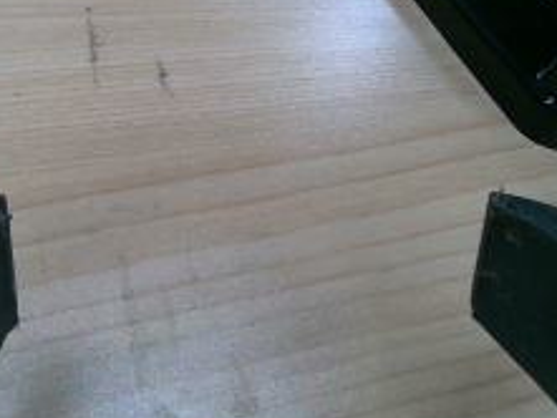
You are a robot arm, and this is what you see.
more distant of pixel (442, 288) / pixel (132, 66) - pixel (132, 66)
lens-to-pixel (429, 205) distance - 0.16 m
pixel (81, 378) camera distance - 0.11 m
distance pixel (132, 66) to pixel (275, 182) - 0.06 m
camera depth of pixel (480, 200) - 0.16 m
